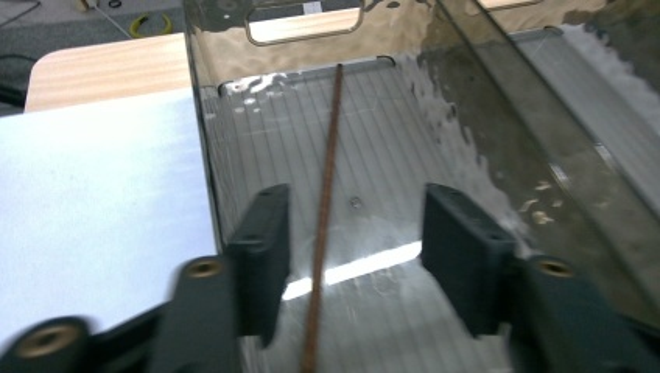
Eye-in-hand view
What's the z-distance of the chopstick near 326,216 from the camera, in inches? The chopstick near 326,216 sits about 8.2 inches away.
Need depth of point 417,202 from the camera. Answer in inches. 8.8 inches from the camera.
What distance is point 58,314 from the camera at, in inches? Approximately 7.2 inches.
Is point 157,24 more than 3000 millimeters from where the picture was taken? No.
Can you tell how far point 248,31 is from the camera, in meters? 0.236 meters, roughly.
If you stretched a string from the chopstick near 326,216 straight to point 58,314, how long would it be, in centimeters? ~15.8 centimeters
